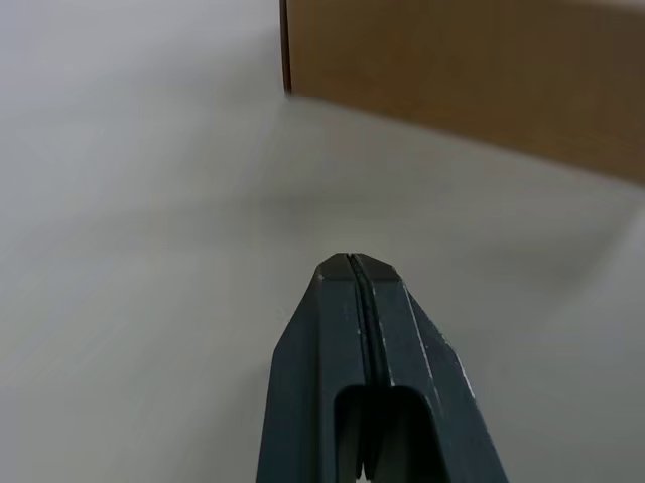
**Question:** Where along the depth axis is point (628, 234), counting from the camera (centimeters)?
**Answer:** Roughly 13.8 centimeters from the viewpoint.

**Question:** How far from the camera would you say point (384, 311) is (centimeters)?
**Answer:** About 6.6 centimeters.

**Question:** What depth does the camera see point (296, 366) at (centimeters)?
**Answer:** The camera is 6.1 centimeters from point (296, 366).

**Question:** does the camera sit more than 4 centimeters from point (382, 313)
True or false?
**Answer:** true

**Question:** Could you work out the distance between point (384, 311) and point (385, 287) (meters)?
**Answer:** I'd say 0.006 meters.

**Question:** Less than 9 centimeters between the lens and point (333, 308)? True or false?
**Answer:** true

